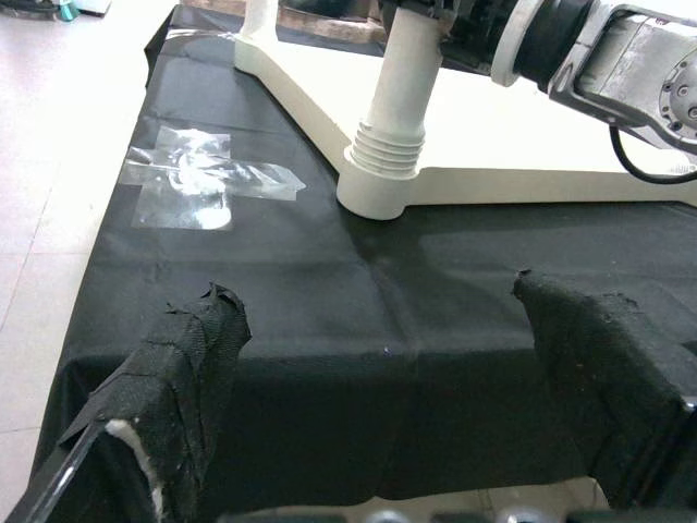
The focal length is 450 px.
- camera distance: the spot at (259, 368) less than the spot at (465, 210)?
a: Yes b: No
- a
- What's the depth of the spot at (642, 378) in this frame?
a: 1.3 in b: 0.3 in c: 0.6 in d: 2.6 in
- d
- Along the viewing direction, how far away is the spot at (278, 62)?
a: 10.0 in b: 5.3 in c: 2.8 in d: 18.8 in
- d
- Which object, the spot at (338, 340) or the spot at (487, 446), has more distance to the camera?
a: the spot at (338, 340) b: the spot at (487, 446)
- b
